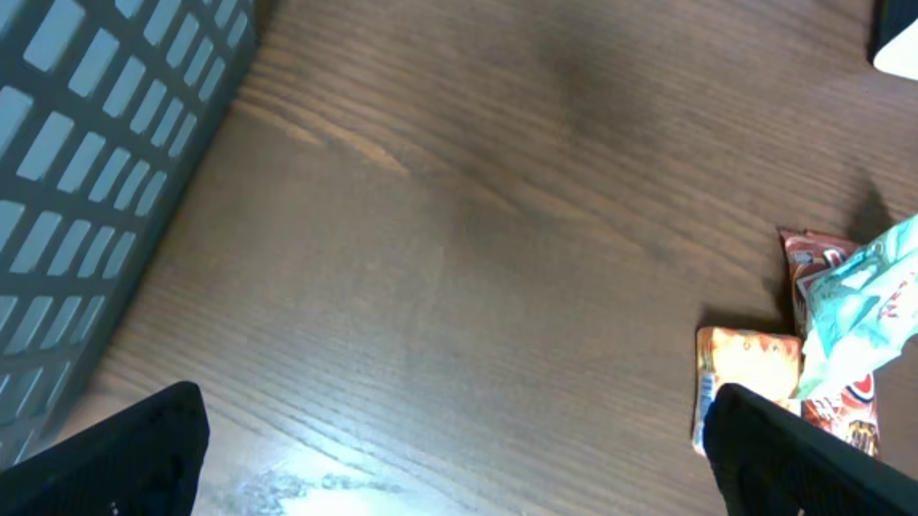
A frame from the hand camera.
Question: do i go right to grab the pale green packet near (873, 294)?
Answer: Yep.

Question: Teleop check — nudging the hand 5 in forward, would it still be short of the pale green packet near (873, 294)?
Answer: Yep.

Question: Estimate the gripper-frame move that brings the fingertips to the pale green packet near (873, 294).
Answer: Right: 9.3 in, down: 3.5 in and forward: 6.8 in.

